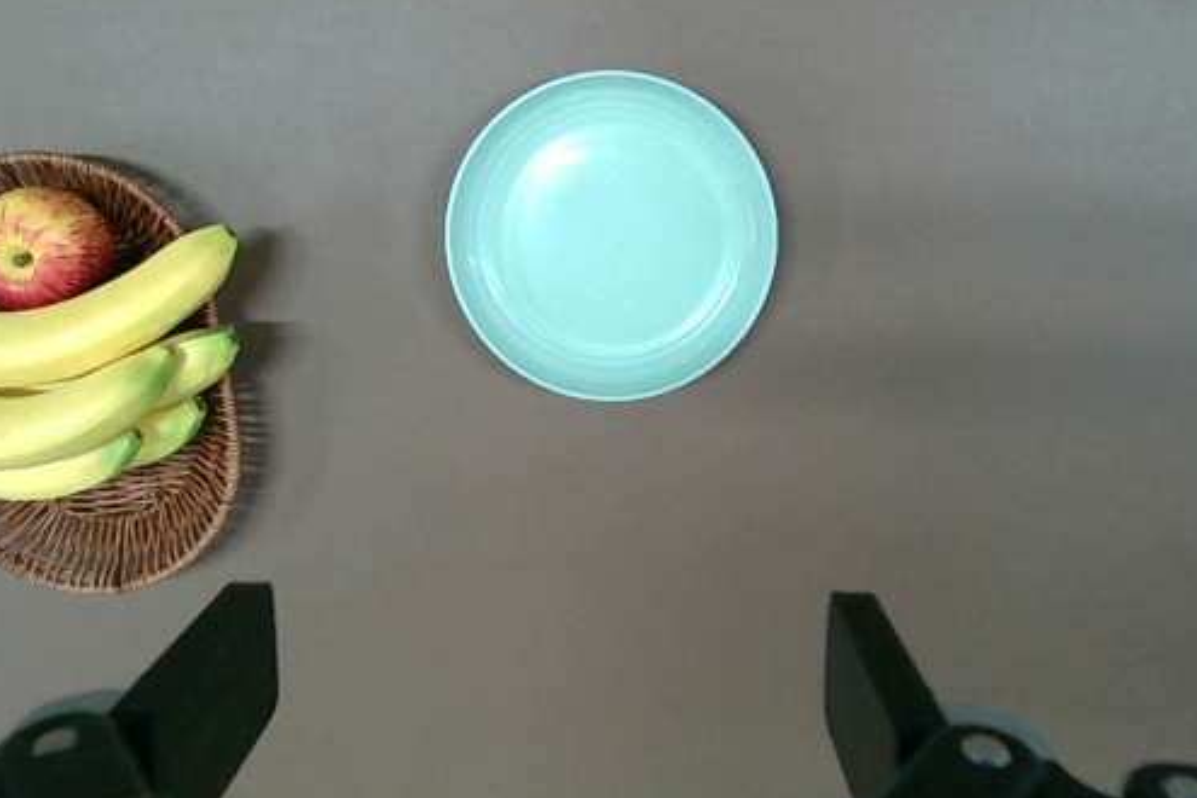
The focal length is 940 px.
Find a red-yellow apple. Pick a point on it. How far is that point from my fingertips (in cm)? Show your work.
Where the fingertips would meet: pixel (553, 645), depth ≈ 16.4 cm
Red-yellow apple: pixel (37, 245), depth ≈ 51.9 cm
Ahead = object depth - fingertip depth = 51.9 - 16.4 = 35.5 cm
Right of the fingertips ≈ -31.0 cm
Down from the fingertips ≈ -8.8 cm
Total distance = √(ahead² + right² + down²) = √(35.5² + (-31.0)² + (-8.8)²) = 47.9 cm
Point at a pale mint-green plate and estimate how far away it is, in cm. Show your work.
Pixel: (613, 209)
Opposite edges: (446, 235), (777, 235)
Size in pixels = 777 - 446 = 331 px
Actual size ≈ 19.9 cm
Distance from the camera = focal length · actual size / size in pixels = 940 · 19.9 / 331 = 56.5 cm
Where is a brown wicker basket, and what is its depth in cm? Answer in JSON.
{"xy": [129, 533], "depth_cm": 61.2}
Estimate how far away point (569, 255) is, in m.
0.583
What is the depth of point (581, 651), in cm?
63.2
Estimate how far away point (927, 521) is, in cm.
61.3
